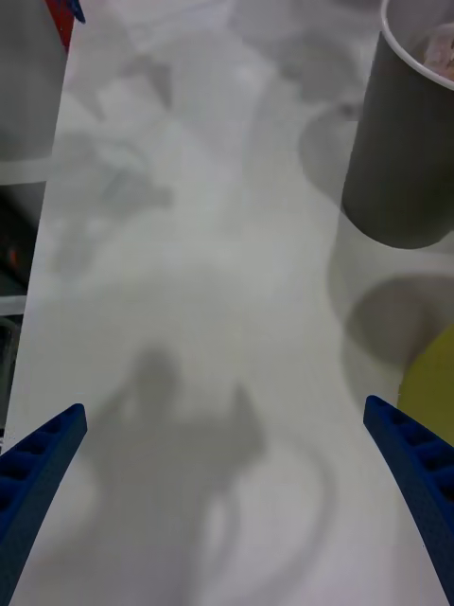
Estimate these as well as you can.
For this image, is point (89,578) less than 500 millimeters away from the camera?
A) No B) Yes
B)
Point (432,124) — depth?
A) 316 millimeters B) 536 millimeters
A)
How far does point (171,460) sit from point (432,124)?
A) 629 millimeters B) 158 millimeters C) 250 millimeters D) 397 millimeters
D)
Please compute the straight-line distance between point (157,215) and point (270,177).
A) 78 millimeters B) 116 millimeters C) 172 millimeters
C)
